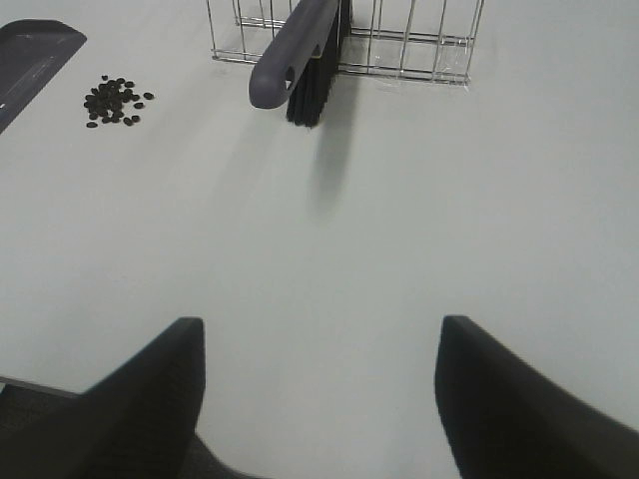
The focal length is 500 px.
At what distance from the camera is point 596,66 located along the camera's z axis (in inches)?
22.81

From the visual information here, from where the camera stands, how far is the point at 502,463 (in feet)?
0.280

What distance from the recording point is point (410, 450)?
321 millimetres

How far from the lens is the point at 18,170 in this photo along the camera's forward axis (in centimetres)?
48.5

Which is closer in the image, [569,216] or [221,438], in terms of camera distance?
[221,438]

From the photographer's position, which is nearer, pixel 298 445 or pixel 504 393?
pixel 504 393

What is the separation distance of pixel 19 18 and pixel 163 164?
364 millimetres

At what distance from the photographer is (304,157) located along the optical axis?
49.2 centimetres

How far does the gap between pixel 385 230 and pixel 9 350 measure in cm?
30.4

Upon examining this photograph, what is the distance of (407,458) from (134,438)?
0.281 m

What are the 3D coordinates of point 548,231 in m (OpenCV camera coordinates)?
(0.196, 0.007, 0.431)

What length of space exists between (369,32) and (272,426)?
485 millimetres

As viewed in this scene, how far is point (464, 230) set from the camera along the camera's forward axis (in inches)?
17.03

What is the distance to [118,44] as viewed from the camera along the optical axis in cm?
62.0

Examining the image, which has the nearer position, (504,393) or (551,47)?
(504,393)

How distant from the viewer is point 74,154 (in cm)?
49.8

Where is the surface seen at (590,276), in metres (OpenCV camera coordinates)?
(0.216, 0.044, 0.401)

